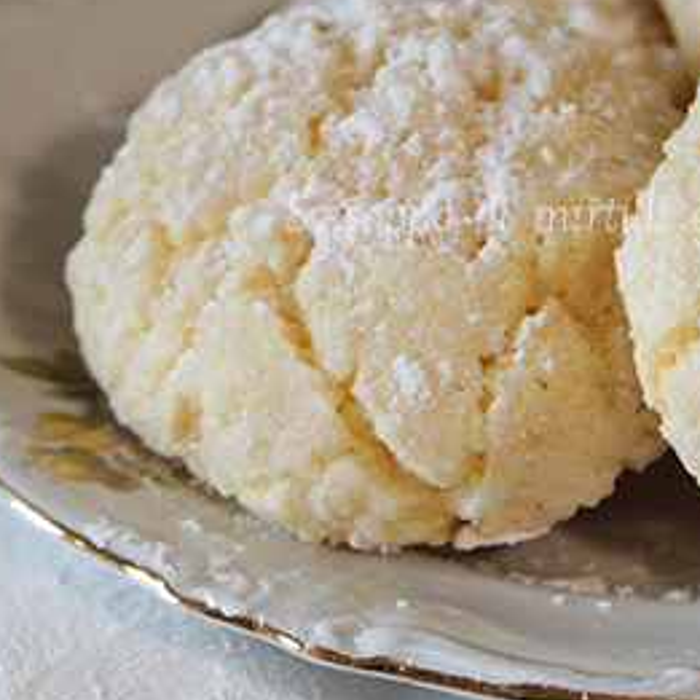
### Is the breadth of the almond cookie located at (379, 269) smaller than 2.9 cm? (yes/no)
No

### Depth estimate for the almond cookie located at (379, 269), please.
35.6 cm.

